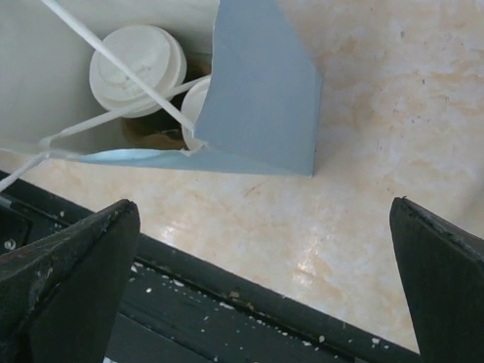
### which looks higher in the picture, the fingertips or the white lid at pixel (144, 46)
the white lid at pixel (144, 46)

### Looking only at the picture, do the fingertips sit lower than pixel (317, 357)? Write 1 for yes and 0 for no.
0

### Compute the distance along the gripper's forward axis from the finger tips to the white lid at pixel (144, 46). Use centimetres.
23.1 cm

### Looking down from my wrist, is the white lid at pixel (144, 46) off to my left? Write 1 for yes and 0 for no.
1

